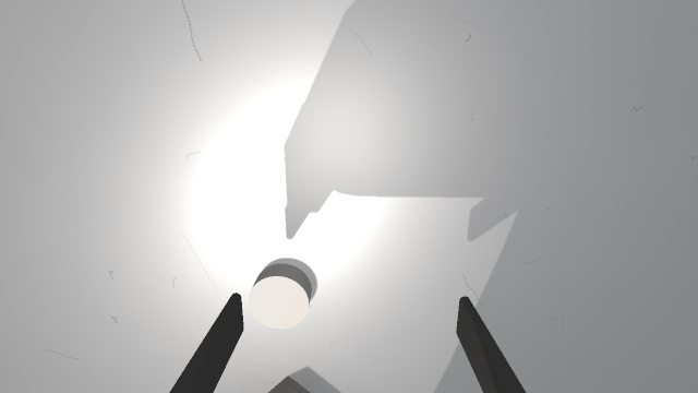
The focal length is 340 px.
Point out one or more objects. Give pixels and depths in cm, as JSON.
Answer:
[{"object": "cap", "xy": [280, 296], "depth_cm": 19.2}]

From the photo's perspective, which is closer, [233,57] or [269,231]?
[233,57]

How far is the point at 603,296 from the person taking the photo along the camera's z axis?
8.21 inches

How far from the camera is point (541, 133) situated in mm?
180

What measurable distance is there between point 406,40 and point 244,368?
8.73 inches

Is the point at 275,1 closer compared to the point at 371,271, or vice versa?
the point at 275,1

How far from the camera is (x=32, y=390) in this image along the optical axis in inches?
9.09

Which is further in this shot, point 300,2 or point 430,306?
point 430,306

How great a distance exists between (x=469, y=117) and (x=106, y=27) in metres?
0.187

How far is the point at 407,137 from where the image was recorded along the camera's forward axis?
0.594ft

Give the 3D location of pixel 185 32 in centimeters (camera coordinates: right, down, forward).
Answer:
(-8.0, -8.1, 16.7)

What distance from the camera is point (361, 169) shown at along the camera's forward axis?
0.186 m

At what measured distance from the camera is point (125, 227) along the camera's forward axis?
7.73 inches

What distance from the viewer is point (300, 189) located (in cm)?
18.9

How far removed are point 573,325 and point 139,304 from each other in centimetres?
27.3

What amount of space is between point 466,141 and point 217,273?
0.163 m

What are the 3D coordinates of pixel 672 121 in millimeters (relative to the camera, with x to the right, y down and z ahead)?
(170, -39, 178)

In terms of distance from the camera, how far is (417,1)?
6.40 inches
